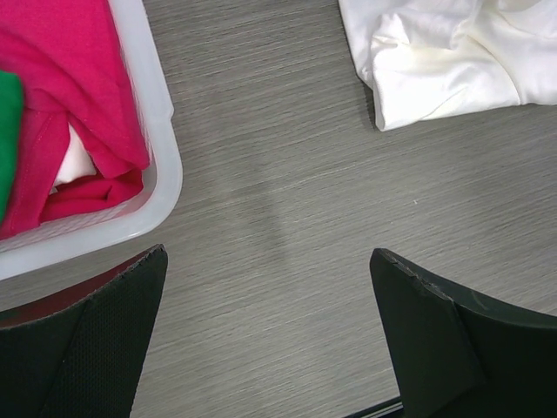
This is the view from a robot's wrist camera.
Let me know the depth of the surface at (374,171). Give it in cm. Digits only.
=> 31.9
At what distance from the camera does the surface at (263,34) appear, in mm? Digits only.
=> 305
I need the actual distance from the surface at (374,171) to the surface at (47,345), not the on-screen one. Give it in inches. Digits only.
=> 11.5
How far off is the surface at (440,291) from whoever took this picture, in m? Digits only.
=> 0.093
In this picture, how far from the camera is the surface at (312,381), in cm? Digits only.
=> 31.2
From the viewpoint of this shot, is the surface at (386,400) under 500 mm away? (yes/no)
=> yes
